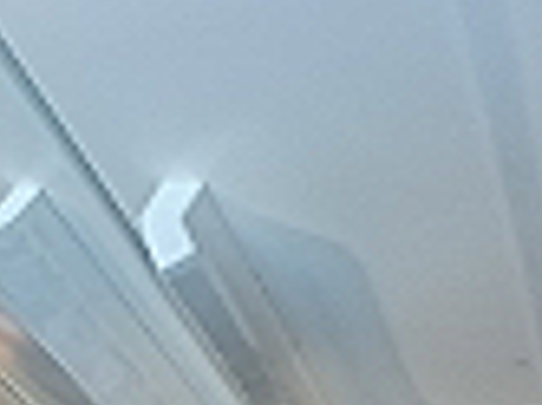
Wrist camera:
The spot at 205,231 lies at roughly 14.8 centimeters from the camera.
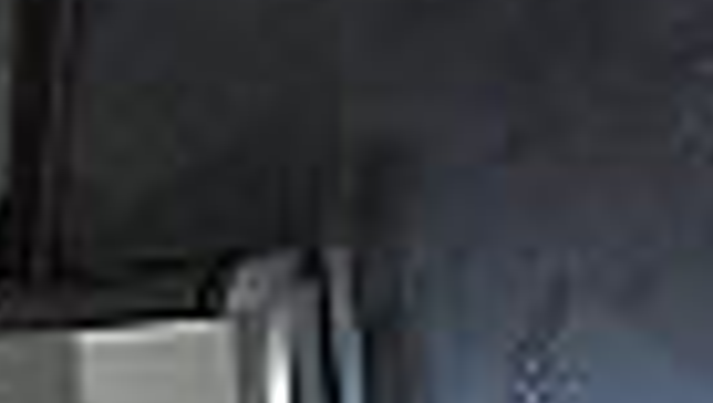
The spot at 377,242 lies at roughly 42.1 centimeters from the camera.
